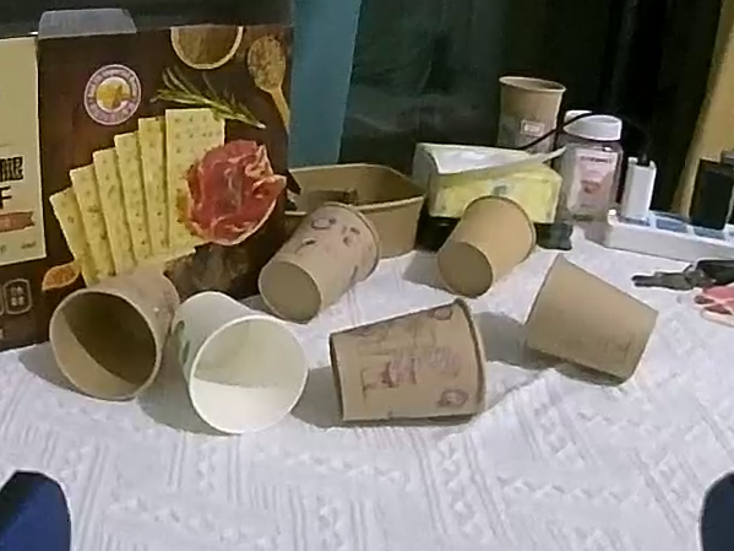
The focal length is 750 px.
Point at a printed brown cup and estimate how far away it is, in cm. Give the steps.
Position in the image: (414, 366)
Opposite edges: (336, 381), (484, 355)
Apparent span = sqrt((484 - 336)^2 + (381 - 355)^2) = 150 px
Physical span: about 8.7 cm
Depth = focal length * physical span / apparent span = 750 * 8.7 / 150 = 43.5 cm
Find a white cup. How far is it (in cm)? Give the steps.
Position in the image: (244, 366)
Opposite edges: (171, 338), (298, 398)
Apparent span = sqrt((298 - 171)^2 + (398 - 338)^2) = 140 px
Physical span: about 8.3 cm
Depth = focal length * physical span / apparent span = 750 * 8.3 / 140 = 44.5 cm
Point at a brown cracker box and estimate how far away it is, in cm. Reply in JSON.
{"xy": [26, 145], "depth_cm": 44.4}
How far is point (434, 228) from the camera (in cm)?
71.6
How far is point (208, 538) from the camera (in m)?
0.347
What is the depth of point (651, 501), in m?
0.399
